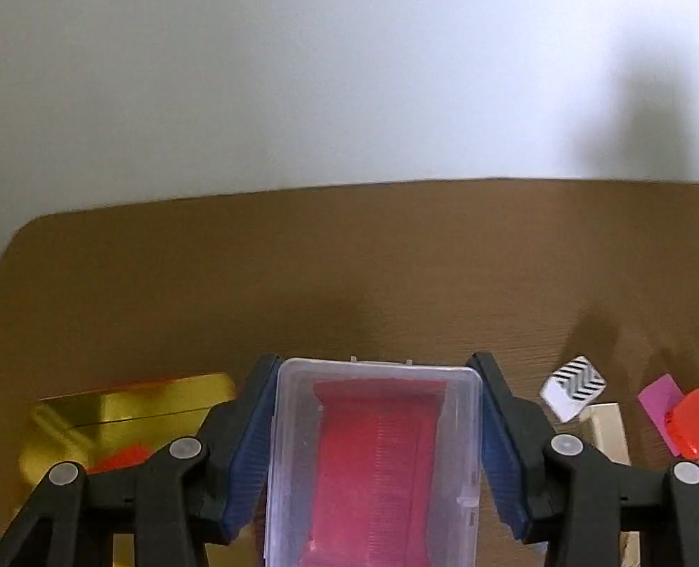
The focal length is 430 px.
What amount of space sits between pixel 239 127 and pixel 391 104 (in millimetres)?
163

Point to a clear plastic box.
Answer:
(373, 485)

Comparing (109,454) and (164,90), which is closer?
(109,454)

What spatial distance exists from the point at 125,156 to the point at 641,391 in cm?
59.4

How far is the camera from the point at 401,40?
0.35 meters

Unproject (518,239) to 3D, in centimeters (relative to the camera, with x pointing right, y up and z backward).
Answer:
(17.2, 4.3, -41.2)

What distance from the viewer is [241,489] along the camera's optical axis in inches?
3.07

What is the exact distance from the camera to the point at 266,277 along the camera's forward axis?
1.336 feet

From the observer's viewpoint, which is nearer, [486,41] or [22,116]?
[486,41]

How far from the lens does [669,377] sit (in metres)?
0.29

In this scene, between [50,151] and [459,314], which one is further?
[50,151]

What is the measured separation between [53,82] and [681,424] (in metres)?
0.69

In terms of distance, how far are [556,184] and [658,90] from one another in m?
0.17

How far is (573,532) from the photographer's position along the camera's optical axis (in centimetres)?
5.4

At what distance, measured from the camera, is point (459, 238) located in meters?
0.42

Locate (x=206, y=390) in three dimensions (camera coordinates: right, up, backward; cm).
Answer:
(-10.6, -8.0, -30.2)

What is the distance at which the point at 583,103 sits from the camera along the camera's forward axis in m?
0.38

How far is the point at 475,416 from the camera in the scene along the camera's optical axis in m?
0.10
